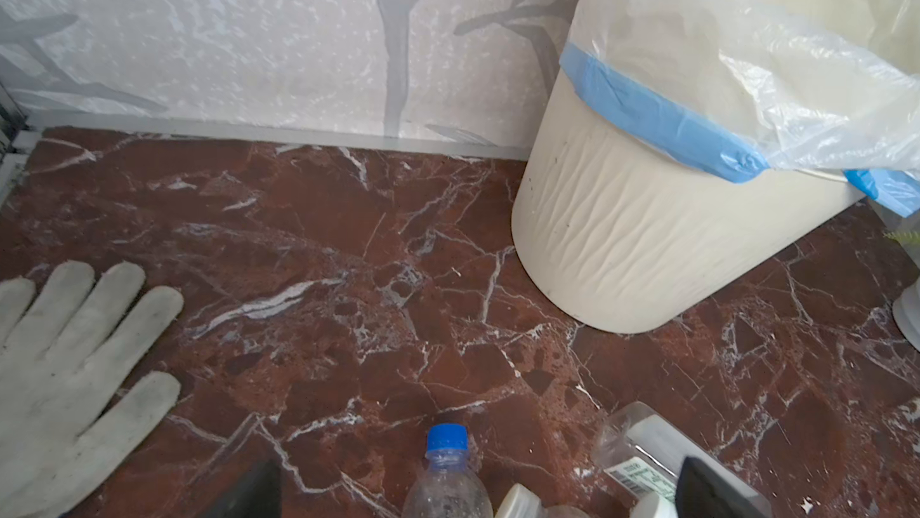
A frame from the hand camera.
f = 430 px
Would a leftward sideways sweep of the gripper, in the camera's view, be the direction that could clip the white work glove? yes
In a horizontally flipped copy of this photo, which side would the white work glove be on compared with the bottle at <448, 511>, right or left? right
